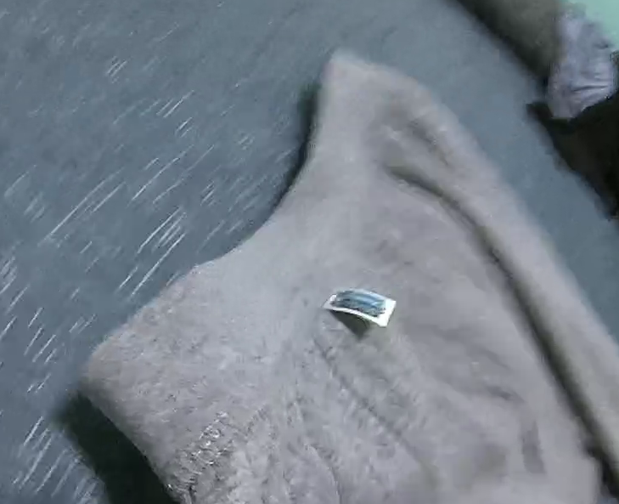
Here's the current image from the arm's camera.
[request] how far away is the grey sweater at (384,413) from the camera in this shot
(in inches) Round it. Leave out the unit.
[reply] 9
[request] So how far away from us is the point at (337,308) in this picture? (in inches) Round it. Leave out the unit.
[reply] 9
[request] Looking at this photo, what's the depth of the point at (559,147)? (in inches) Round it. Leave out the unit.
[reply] 30
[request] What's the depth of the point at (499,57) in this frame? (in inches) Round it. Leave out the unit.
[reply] 34
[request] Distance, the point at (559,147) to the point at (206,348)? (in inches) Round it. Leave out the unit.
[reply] 31
